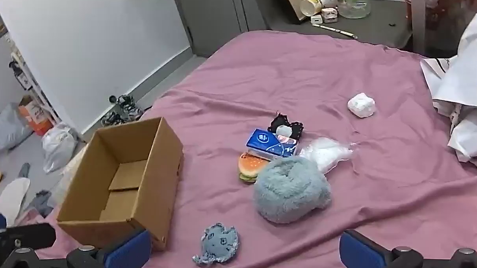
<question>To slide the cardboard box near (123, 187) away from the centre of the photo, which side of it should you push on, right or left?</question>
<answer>right</answer>
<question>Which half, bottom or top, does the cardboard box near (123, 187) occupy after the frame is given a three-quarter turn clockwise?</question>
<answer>bottom</answer>
